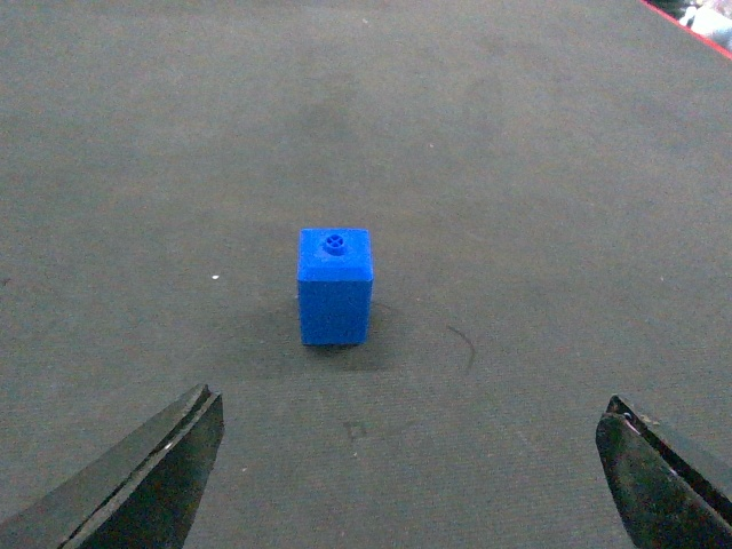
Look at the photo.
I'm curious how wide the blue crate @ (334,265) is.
43mm
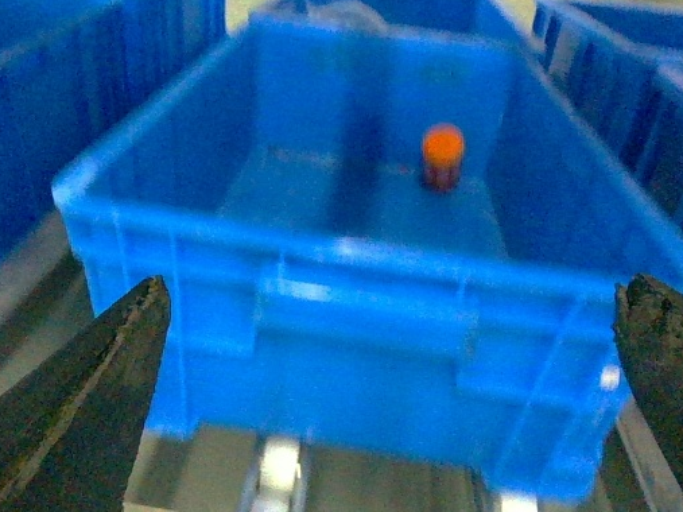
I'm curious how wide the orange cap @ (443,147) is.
46mm
